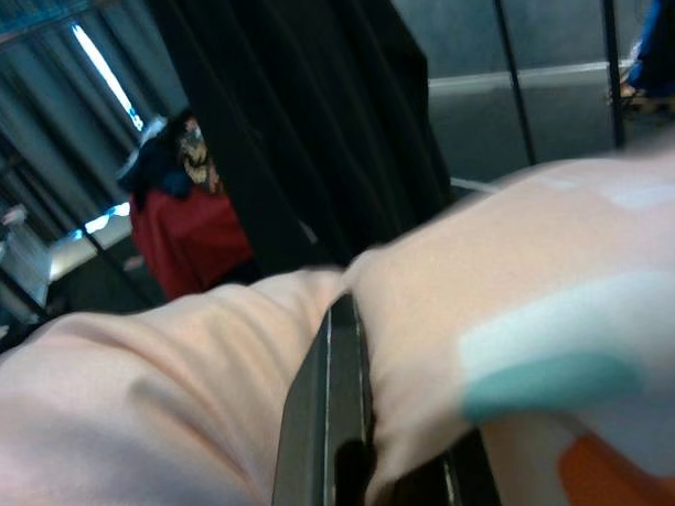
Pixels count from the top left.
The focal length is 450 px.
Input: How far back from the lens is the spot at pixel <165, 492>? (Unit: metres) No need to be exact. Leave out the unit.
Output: 0.08
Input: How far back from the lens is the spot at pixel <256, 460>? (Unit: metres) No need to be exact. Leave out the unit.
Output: 0.09
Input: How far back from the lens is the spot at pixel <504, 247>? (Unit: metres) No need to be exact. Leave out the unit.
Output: 0.08
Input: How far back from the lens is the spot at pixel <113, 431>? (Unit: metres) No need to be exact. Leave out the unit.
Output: 0.08
